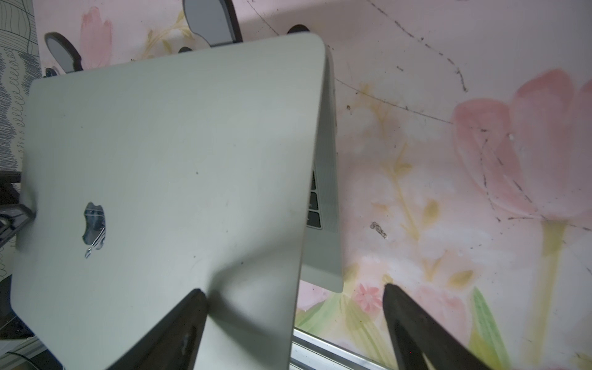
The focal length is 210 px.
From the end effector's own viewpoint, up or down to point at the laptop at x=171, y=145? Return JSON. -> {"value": "up"}
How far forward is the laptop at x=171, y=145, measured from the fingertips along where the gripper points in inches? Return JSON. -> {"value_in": 2.1}
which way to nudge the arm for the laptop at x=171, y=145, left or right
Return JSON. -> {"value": "left"}
